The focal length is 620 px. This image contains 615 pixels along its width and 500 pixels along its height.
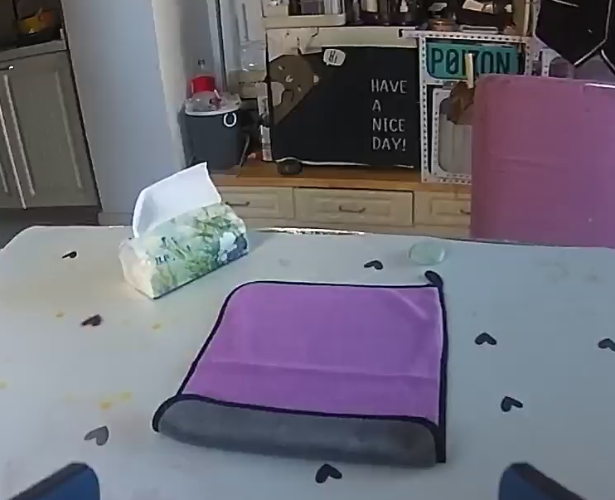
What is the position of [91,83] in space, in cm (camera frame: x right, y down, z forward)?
(-90.2, -71.8, 243.1)

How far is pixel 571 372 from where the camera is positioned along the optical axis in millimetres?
646

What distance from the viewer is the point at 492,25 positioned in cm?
223.0

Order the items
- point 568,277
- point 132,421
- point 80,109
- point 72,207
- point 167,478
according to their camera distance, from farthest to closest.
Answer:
point 72,207 → point 80,109 → point 568,277 → point 132,421 → point 167,478

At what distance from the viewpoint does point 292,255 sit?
0.920m

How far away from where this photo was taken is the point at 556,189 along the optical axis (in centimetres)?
194.6

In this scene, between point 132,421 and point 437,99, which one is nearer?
point 132,421

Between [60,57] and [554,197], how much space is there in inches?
80.29

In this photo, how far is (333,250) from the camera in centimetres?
92.5

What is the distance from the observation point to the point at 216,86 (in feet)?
8.471

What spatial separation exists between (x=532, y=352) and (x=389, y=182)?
1744mm

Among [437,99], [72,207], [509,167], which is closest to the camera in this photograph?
[509,167]

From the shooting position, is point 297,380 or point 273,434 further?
point 297,380

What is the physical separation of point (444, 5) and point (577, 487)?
2.239 meters

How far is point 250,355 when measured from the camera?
71.0 centimetres

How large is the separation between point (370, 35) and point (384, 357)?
1762mm

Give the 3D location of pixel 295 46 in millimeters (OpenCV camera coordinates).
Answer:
(-45, -789, 2293)

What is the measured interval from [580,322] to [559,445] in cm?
22.5

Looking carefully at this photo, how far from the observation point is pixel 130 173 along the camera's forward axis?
2.616 m

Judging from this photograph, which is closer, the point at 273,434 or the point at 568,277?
the point at 273,434

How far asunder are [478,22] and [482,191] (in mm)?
732

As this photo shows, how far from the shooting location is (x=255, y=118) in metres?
2.616

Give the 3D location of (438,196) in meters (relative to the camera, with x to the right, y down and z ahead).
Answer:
(0.502, -0.209, 2.345)
